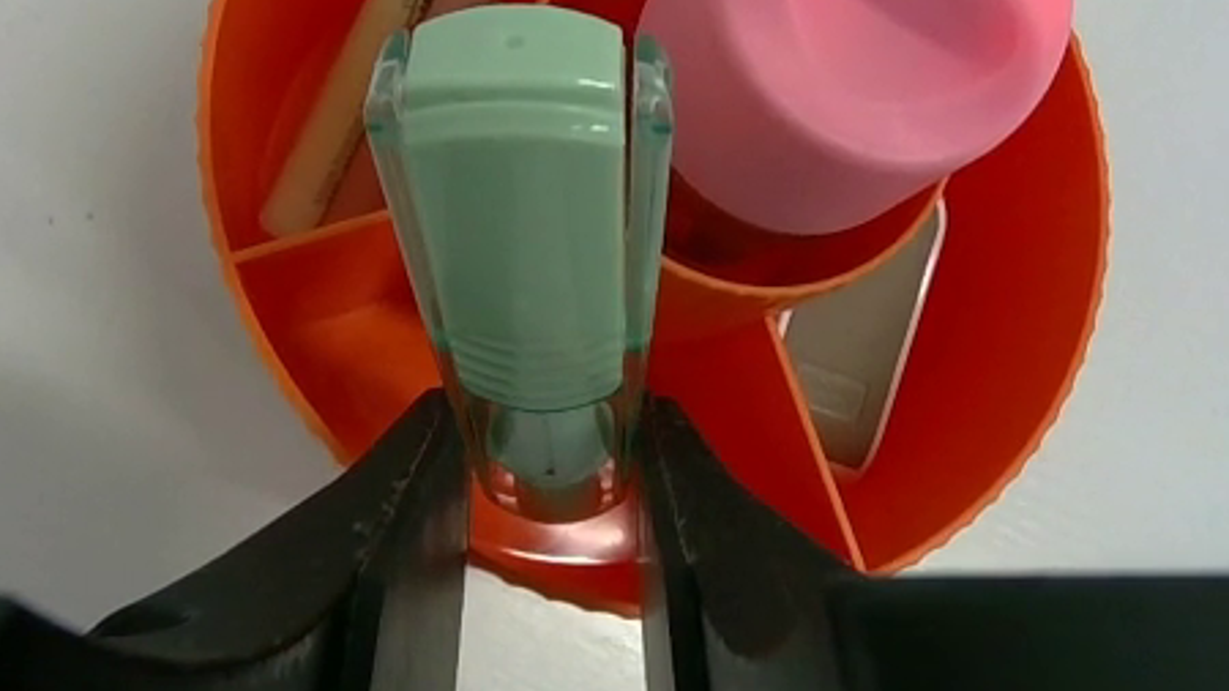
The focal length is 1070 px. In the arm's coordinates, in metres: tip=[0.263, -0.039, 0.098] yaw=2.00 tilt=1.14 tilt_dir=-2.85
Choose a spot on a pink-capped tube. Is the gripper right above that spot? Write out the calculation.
Pink-capped tube: pixel (848, 15)
Spot straight below the gripper: (551, 422)
Error right in the picture ≈ 0.018 m
Error up in the picture ≈ 0.037 m
Picture right, in the arm's axes = (cos(yaw), sin(yaw)) = (cos(2.00), sin(2.00)) = (-0.416, 0.909)
Picture up, in the arm's axes = (-sin(yaw), cos(yaw)) = (-0.909, -0.416)
Move = error right × picture right + error up × picture up = 0.018 × (-0.416, 0.909) + 0.037 × (-0.909, -0.416) = (-0.041, 0.001) m
New position = tip + move = (0.263, -0.039) + (-0.041, 0.001) = (0.222, -0.038) m
Distance to move = √((-0.041)² + 0.001²) = 0.041 m
Lined up (within 0.02 m)? 0.041 ≥ 0.02, so no
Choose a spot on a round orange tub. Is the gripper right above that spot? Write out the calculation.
Round orange tub: pixel (1000, 400)
Spot straight below the gripper: (551, 422)
Error right in the picture ≈ 0.083 m
Error up in the picture ≈ 0.007 m
Picture right, in the arm's axes = (cos(yaw), sin(yaw)) = (cos(2.00), sin(2.00)) = (-0.416, 0.909)
Picture up, in the arm's axes = (-sin(yaw), cos(yaw)) = (-0.909, -0.416)
Move = error right × picture right + error up × picture up = 0.083 × (-0.416, 0.909) + 0.007 × (-0.909, -0.416) = (-0.041, 0.073) m
New position = tip + move = (0.263, -0.039) + (-0.041, 0.073) = (0.222, 0.034) m
Distance to move = √((-0.041)² + 0.073²) = 0.084 m
Lined up (within 0.02 m)? 0.084 ≥ 0.02, so no
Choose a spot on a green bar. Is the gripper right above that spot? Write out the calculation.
Green bar: pixel (512, 192)
Spot straight below the gripper: (551, 422)
Error right in the picture ≈ -0.016 m
Error up in the picture ≈ 0.015 m
Picture right, in the arm's axes = (cos(yaw), sin(yaw)) = (cos(2.00), sin(2.00)) = (-0.416, 0.909)
Picture up, in the arm's axes = (-sin(yaw), cos(yaw)) = (-0.909, -0.416)
Move = error right × picture right + error up × picture up = -0.016 × (-0.416, 0.909) + 0.015 × (-0.909, -0.416) = (-0.007, -0.021) m
New position = tip + move = (0.263, -0.039) + (-0.007, -0.021) = (0.256, -0.060) m
Distance to move = √((-0.007)² + (-0.021)²) = 0.022 m
Lined up (within 0.02 m)? 0.022 ≥ 0.02, so no
